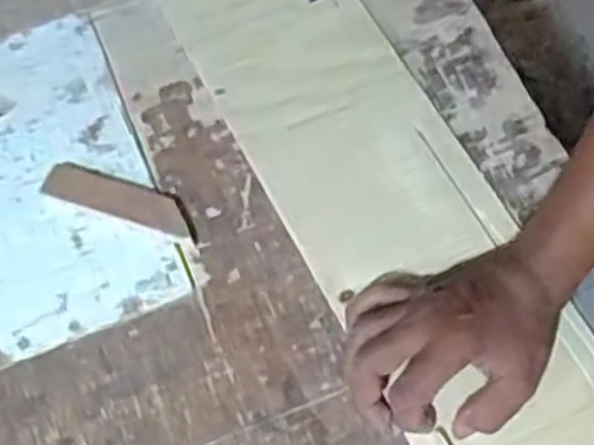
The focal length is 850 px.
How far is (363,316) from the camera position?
53.1 centimetres

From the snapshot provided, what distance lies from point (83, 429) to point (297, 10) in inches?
14.11

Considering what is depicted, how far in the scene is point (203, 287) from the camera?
592 millimetres

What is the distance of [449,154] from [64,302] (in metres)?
0.288

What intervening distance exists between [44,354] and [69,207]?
0.108 metres

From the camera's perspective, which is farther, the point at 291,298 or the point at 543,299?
the point at 291,298

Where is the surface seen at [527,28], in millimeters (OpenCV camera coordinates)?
(463, -385, 1699)

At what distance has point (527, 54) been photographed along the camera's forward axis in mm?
1665

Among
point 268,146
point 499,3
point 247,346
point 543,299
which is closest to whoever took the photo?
point 543,299

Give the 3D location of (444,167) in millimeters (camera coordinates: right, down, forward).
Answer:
(108, -40, 615)

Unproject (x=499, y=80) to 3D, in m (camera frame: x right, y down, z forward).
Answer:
(0.157, -0.109, 0.655)

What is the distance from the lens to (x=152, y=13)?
2.317 ft

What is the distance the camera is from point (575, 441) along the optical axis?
504mm

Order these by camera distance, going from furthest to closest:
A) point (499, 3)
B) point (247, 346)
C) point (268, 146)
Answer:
1. point (499, 3)
2. point (268, 146)
3. point (247, 346)

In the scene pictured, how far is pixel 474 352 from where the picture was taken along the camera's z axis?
484 millimetres

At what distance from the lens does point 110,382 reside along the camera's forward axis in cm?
56.6

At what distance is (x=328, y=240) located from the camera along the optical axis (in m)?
0.587

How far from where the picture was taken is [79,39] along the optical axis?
2.318 ft

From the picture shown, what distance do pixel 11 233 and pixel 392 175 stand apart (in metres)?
0.270

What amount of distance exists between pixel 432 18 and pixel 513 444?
0.352 m

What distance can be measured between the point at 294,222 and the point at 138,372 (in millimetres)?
144

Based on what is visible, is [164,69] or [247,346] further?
[164,69]

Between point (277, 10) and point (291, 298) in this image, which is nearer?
point (291, 298)
